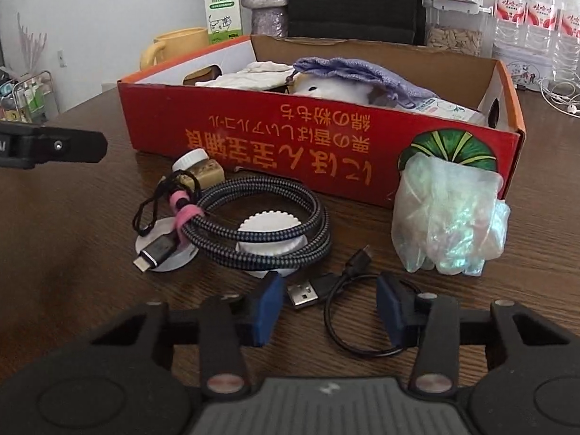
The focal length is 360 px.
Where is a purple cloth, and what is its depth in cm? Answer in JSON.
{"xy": [400, 89], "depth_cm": 24.3}
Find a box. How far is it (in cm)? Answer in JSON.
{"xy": [345, 150], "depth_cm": 21.5}
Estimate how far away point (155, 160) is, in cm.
29.0
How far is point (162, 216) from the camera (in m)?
0.223
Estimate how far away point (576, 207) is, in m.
0.232
